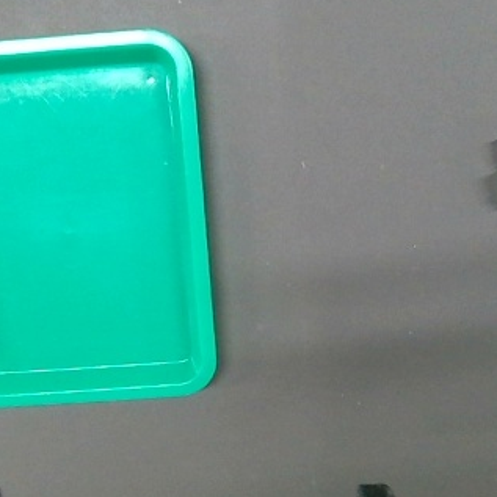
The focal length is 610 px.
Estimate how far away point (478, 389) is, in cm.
61.6
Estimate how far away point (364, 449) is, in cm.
63.5
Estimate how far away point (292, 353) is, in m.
0.61
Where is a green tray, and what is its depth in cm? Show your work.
Pixel: (52, 218)
Endpoints: (37, 39), (65, 403)
Apparent span = sqrt((65 - 37)^2 + (403 - 39)^2) = 365 px
True span ≈ 33.3 cm
Distance from the camera = focal length * true span / apparent span = 610 * 33.3 / 365 = 55.7 cm
